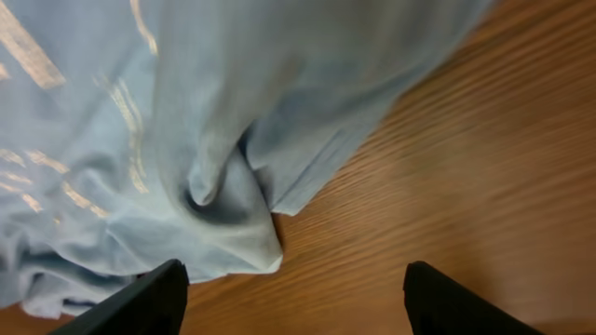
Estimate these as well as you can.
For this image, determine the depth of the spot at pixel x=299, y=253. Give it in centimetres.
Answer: Approx. 25.3cm
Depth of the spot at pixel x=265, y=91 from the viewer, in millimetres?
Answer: Approx. 175mm
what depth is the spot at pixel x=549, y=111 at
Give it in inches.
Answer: Approx. 6.2in
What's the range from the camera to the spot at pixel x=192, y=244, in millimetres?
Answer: Approx. 265mm
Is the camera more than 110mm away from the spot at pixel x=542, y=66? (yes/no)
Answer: Yes
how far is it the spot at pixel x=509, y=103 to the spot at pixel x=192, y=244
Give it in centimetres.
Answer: Approx. 25.2cm
